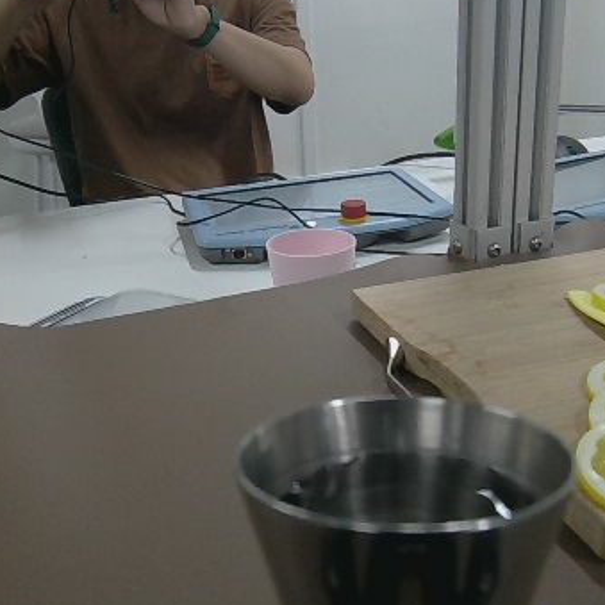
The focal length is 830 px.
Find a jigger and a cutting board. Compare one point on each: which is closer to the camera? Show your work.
Jigger: at (393, 573), depth ~ 14.6 cm
Cutting board: at (497, 336), depth ~ 41.9 cm
Depths: 14.6 < 41.9
Closer to the camera: jigger
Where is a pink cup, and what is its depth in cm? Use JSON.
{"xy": [314, 252], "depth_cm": 72.5}
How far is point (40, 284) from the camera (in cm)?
86.5
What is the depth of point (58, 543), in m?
0.307
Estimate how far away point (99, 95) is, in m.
1.400
